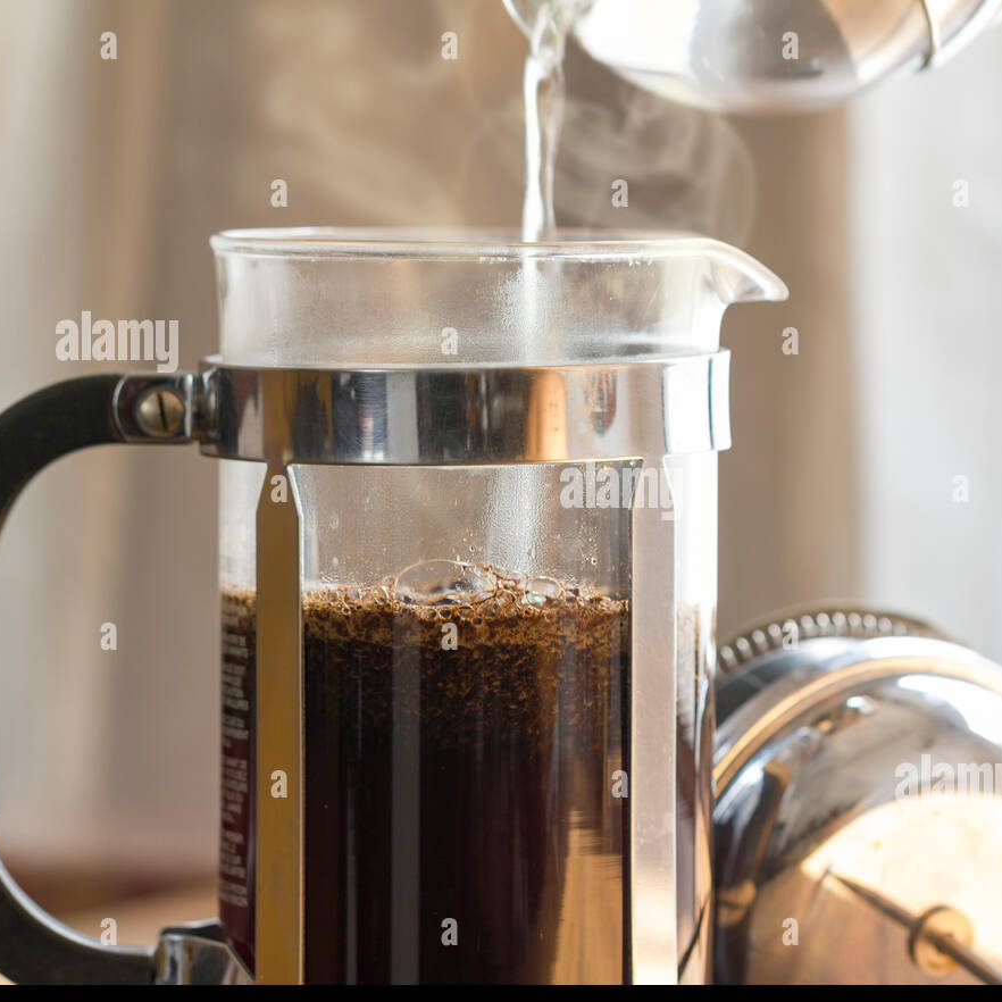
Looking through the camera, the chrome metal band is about 43 centimetres away.
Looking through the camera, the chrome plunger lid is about 51 centimetres away.
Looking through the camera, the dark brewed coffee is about 44 centimetres away.
